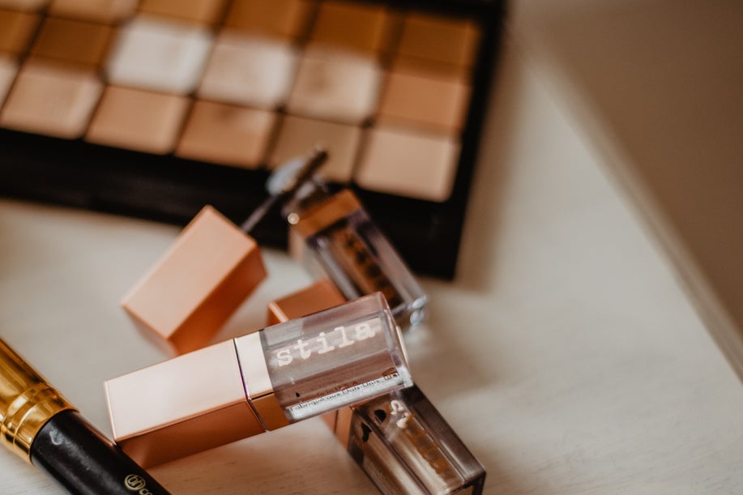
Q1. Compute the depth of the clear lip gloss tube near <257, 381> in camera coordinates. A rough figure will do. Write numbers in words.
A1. thirty-one centimetres

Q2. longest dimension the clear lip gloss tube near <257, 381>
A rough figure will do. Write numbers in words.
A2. seven centimetres

